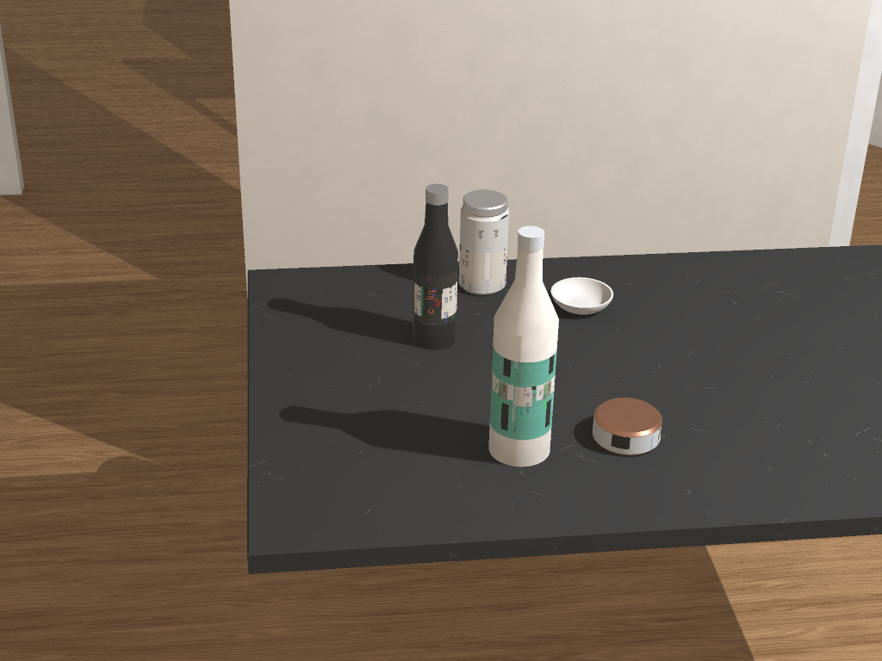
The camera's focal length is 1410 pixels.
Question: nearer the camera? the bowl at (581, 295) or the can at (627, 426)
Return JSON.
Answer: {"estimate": "can"}

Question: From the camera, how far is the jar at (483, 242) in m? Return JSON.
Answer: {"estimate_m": 2.03}

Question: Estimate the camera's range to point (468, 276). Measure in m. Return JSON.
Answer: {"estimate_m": 2.07}

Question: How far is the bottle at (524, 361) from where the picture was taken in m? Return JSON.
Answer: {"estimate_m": 1.64}

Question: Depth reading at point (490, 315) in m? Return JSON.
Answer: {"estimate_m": 2.04}

